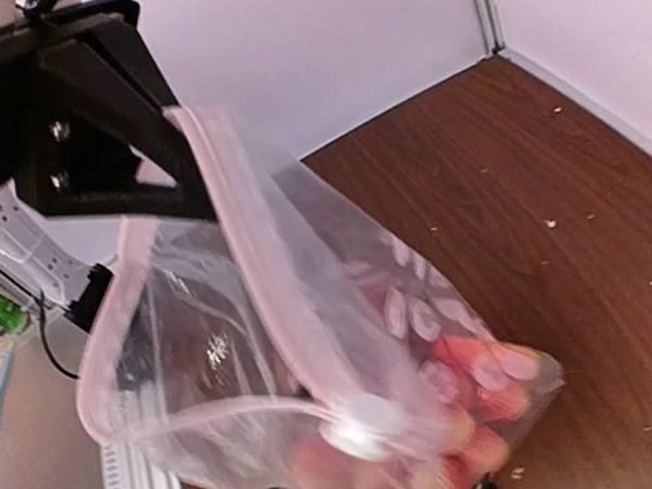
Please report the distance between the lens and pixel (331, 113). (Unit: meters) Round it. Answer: 0.78 meters
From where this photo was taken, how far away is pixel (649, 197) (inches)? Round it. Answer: 18 inches
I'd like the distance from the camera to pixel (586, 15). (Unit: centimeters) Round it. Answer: 49 centimeters
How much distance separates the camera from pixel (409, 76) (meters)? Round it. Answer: 0.78 meters
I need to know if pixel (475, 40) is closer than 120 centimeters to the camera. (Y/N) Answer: Y
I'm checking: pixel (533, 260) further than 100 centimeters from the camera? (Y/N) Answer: N
